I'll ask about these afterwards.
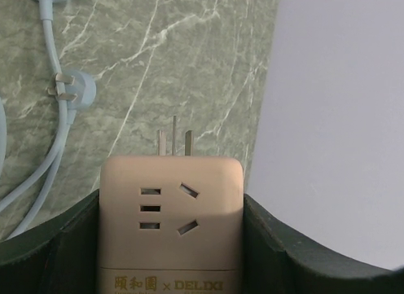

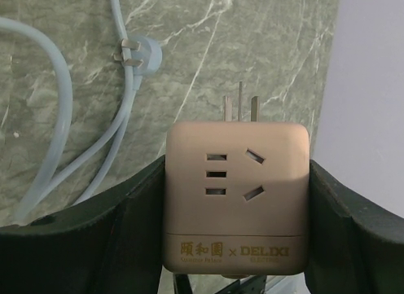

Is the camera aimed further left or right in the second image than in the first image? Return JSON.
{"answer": "left"}
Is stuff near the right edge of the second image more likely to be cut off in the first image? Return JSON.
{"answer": "no"}
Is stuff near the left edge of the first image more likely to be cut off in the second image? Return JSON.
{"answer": "no"}
